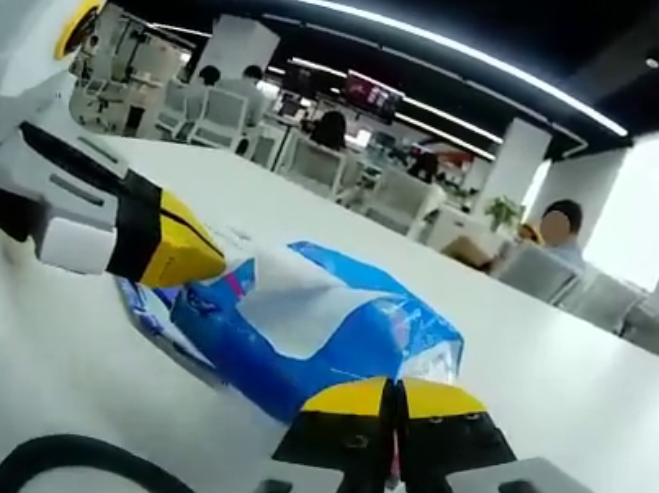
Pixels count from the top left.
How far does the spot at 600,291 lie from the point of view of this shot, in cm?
approximately 187.0 cm

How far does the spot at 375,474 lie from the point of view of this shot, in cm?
approximately 6.6 cm

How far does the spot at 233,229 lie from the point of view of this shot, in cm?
approximately 50.9 cm

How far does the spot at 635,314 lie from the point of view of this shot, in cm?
approximately 179.1 cm

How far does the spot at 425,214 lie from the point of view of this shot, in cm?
approximately 311.7 cm

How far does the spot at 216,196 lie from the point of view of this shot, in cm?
approximately 62.3 cm

